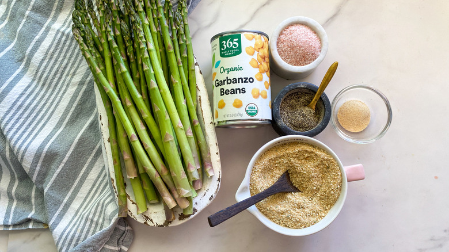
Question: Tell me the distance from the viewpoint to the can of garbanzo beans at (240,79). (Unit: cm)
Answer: 48.1

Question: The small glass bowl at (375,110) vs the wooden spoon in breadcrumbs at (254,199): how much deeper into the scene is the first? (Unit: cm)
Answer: 7.9

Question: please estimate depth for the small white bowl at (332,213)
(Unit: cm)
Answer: 48.0

